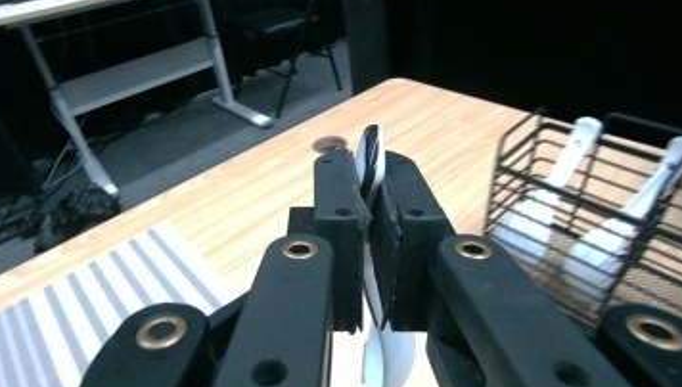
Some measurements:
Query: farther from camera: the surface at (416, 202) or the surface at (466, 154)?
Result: surface at (466, 154)
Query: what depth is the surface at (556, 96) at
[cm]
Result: 121.1
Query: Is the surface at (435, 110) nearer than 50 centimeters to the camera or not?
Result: Nope
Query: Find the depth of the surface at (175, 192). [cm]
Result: 53.7
